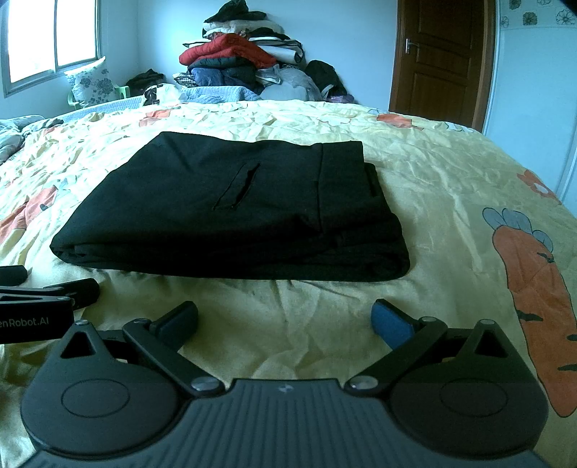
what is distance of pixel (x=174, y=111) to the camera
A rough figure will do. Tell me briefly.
In this image, the depth of pixel (x=174, y=111) is roughly 24 in.
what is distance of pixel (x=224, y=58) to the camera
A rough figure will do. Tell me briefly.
In this image, the depth of pixel (x=224, y=58) is roughly 57 in.
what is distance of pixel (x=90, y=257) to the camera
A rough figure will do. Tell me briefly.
In this image, the depth of pixel (x=90, y=257) is roughly 6 in.
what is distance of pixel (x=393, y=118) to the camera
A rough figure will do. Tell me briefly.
In this image, the depth of pixel (x=393, y=118) is roughly 20 in.
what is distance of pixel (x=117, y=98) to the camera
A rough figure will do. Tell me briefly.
In this image, the depth of pixel (x=117, y=98) is roughly 69 in.
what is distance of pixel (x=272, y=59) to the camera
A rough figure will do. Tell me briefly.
In this image, the depth of pixel (x=272, y=59) is roughly 66 in.
